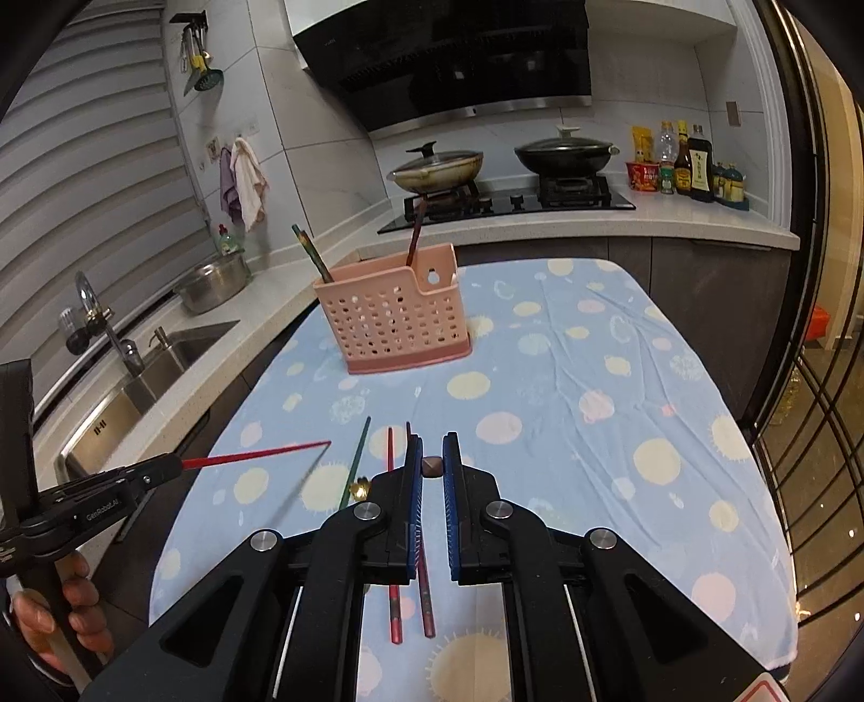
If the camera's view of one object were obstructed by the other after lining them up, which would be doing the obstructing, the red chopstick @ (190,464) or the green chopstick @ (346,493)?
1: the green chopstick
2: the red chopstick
2
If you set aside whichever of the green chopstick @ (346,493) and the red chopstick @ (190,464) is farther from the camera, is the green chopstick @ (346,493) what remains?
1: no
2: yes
1
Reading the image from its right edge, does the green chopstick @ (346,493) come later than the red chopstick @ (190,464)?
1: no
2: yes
1
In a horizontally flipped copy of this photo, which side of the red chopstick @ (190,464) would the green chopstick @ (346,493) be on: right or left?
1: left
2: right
1
